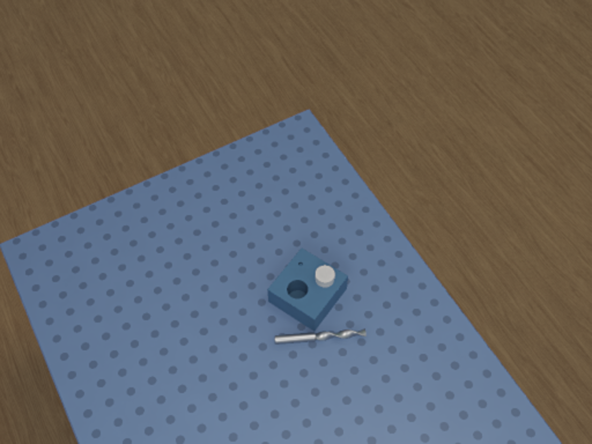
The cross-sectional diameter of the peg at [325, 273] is 1 inch.
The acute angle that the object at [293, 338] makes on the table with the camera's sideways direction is 5 degrees.
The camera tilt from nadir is 33 degrees.
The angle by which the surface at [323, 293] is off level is 2 degrees.
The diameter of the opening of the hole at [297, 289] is 1 inch.
